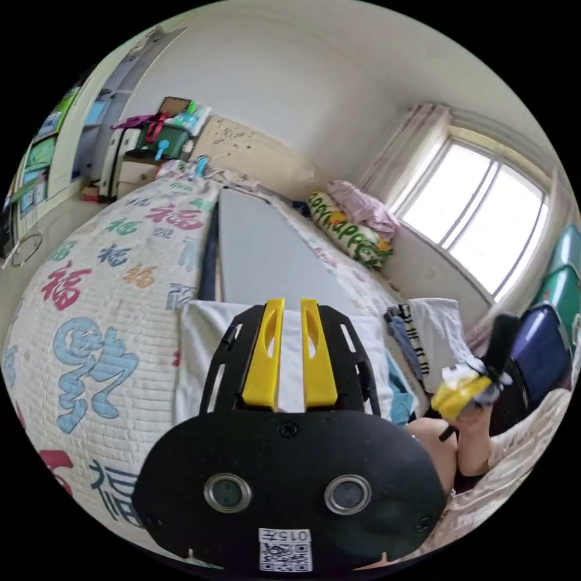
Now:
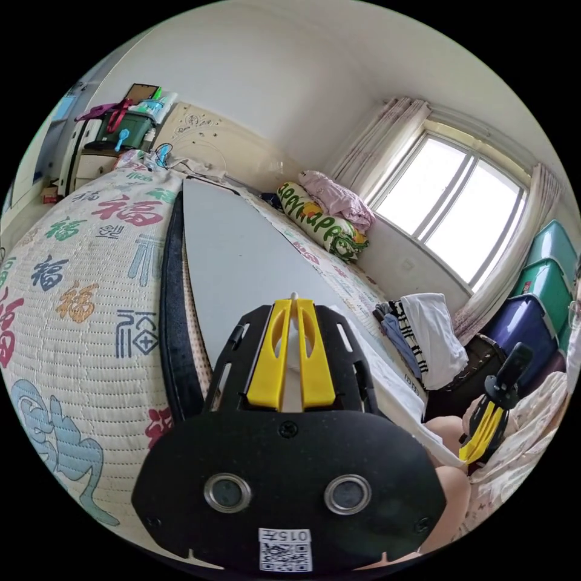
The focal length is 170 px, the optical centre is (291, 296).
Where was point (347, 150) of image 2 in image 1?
[374, 159]
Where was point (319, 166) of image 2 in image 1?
[348, 175]
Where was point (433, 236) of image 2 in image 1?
[458, 244]
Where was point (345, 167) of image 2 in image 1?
[373, 177]
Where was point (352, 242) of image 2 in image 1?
[376, 250]
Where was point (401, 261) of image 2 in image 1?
[424, 269]
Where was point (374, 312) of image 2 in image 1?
[385, 315]
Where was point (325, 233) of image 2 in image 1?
[349, 240]
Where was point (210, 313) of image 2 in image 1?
[233, 291]
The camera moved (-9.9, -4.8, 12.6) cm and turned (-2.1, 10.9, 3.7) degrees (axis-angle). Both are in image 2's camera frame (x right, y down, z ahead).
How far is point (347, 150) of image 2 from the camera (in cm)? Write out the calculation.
Match in image 1: (374, 159)
Lens distortion: too large to triangulate
Depth by eye ~ 206.6 cm
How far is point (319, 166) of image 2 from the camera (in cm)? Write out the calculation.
Match in image 1: (348, 175)
Lens distortion: too large to triangulate
Depth by eye ~ 243.7 cm
